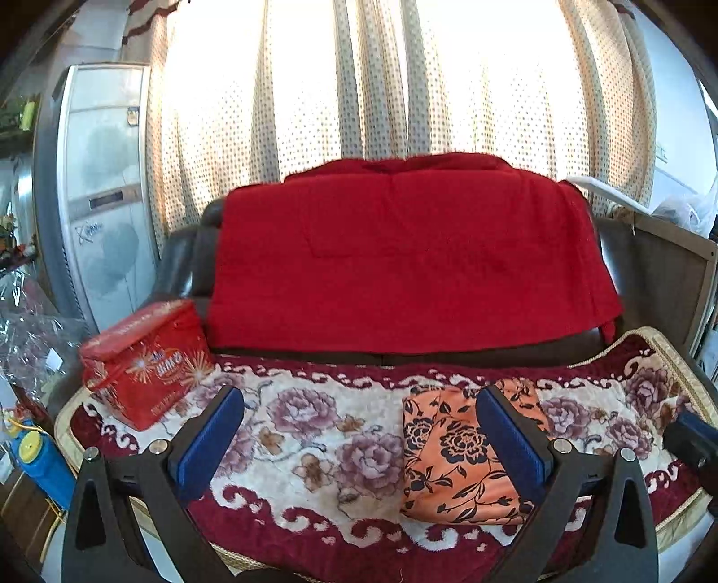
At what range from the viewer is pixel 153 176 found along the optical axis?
0.908 meters

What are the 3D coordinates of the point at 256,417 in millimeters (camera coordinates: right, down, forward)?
(-197, 213, 479)

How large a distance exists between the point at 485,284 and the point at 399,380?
1.047 feet

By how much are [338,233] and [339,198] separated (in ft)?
0.374

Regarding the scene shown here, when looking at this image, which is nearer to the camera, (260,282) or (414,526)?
(414,526)

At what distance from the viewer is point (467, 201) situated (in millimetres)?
672

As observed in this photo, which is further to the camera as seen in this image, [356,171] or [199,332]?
[356,171]

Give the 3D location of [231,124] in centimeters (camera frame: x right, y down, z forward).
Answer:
(-50.4, -72.8, 84.0)

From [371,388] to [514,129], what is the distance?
1009mm

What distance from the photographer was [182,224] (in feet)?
3.430

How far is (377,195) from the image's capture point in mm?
737

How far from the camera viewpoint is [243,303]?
2.453 ft

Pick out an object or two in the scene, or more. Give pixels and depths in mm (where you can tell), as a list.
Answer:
- white standing air conditioner (103, 202)
- red blanket (404, 260): 693 mm
- blue bottle (36, 457)
- red printed box (148, 363): 455 mm
- wooden cabinet (673, 269)

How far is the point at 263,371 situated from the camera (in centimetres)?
63.1

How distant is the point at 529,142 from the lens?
28.99 inches

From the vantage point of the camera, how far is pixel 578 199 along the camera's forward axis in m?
0.598

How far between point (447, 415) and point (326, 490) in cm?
21.9

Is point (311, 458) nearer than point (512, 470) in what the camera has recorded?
No
